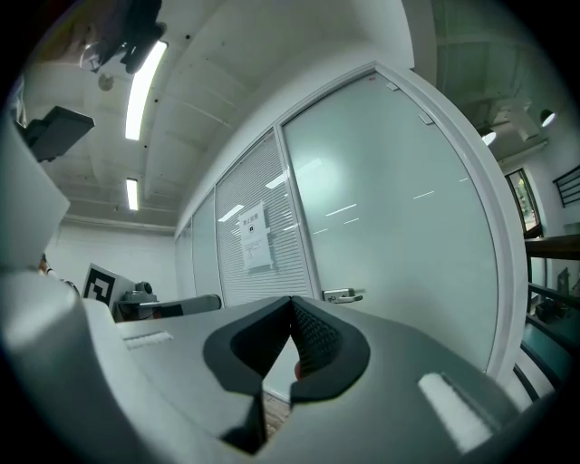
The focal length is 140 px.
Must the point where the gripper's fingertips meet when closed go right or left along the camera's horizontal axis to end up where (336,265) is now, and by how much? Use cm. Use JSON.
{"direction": "right", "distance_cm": 24.5}

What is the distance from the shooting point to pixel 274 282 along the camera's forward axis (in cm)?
86.6

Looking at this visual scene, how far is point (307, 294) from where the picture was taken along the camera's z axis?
2.313 ft

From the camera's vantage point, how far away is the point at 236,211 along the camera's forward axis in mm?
1207

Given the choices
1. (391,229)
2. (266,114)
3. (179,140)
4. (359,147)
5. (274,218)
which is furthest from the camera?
(179,140)

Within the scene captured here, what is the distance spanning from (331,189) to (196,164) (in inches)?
119.78

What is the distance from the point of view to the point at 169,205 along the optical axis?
3.01 meters

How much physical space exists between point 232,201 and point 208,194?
0.72 metres

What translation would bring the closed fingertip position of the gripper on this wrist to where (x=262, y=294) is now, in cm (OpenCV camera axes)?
(-20.2, 41.7, 82.0)

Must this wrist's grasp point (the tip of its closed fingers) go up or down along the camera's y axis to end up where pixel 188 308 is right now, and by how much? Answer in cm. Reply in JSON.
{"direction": "down", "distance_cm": 4.0}

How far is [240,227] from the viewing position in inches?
44.33

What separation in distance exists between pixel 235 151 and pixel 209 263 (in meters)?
1.34

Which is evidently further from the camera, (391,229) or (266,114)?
(266,114)

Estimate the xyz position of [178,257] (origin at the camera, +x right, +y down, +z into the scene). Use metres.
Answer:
(-2.817, 0.711, 2.806)

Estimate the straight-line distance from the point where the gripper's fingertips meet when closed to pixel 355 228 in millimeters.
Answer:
629

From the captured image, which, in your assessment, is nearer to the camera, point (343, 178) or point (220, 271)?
point (343, 178)

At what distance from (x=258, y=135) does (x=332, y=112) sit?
680 mm

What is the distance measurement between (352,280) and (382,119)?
89.6 centimetres

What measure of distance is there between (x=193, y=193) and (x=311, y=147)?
2422mm

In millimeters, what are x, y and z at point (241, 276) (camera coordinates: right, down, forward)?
(-418, 400, 1080)

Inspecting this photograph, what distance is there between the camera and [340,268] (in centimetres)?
67.2

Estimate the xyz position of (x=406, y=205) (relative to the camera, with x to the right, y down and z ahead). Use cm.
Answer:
(51.9, -10.9, 50.6)

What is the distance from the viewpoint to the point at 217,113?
5.144ft

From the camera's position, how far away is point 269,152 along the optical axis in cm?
100.9

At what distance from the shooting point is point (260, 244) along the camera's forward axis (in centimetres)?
95.4

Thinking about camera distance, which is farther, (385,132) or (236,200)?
(236,200)

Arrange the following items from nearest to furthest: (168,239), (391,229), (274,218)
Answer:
(391,229), (274,218), (168,239)
